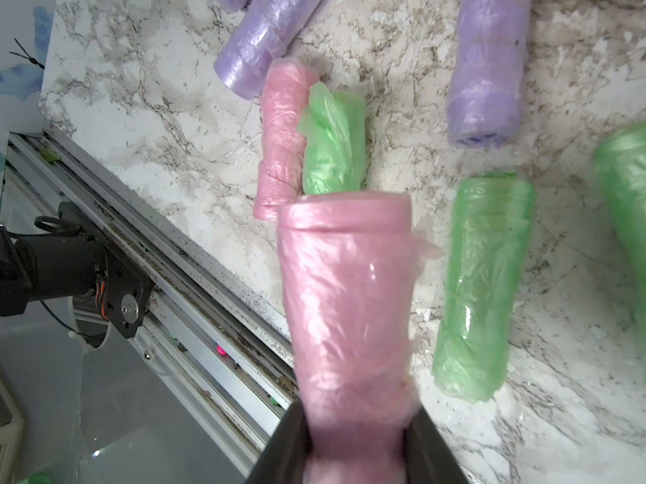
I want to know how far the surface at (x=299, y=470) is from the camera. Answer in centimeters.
7.0 centimeters
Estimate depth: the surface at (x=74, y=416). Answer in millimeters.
432 millimeters
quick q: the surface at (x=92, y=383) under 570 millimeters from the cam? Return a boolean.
True
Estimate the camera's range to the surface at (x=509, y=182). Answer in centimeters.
14.8 centimeters
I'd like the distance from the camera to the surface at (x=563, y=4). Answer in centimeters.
15.6 centimeters
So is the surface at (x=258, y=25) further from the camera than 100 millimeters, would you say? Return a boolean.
True
